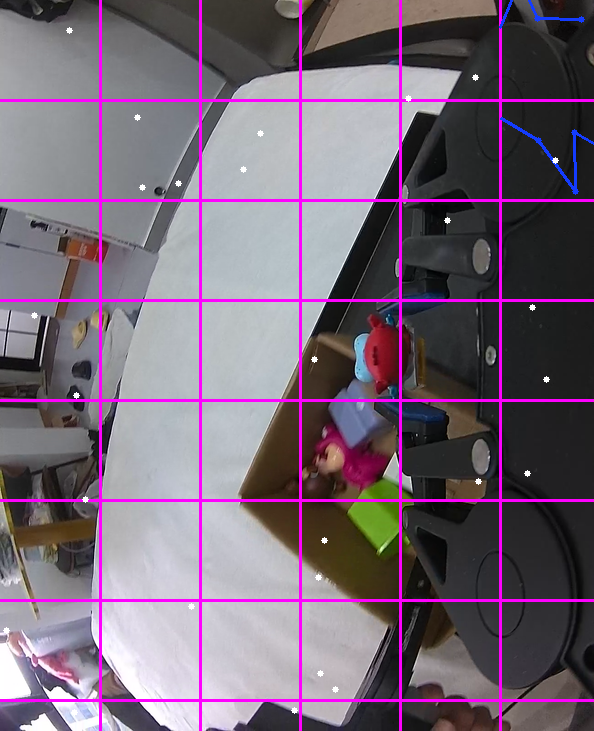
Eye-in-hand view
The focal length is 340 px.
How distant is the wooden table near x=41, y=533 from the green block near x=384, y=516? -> Approximately 113.0 cm
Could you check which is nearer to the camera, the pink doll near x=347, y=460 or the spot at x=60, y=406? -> The pink doll near x=347, y=460
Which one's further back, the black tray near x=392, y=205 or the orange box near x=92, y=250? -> The orange box
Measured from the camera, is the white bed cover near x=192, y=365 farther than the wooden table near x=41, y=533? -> No
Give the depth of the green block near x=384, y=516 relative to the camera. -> Approximately 23.1 cm
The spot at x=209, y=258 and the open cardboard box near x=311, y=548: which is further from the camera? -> The spot at x=209, y=258
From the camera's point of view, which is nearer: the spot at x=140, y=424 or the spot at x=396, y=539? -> The spot at x=396, y=539
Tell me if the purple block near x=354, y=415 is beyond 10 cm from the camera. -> Yes
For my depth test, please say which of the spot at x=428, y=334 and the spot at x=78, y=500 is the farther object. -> The spot at x=78, y=500
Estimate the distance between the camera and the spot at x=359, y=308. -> Approximately 32.4 cm
